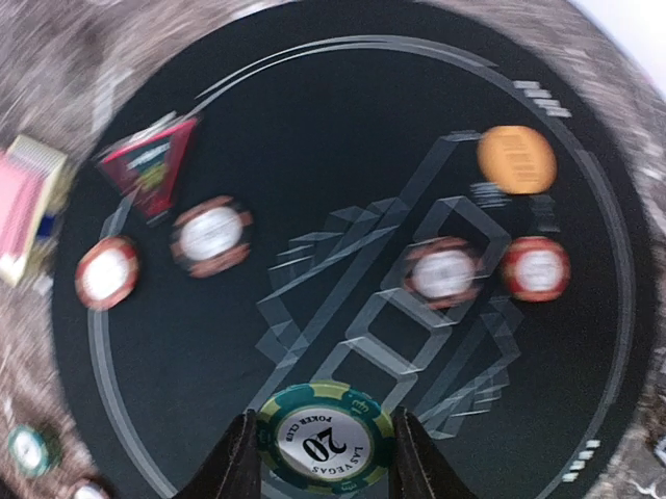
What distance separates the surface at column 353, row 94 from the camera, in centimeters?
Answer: 21.6 centimeters
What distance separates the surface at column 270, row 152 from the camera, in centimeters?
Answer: 21.2 centimeters
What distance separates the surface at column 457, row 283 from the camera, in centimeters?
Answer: 19.9 centimeters
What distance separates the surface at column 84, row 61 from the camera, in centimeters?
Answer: 21.8 centimeters
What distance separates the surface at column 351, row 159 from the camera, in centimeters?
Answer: 21.3 centimeters
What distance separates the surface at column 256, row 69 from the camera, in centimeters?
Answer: 21.6 centimeters
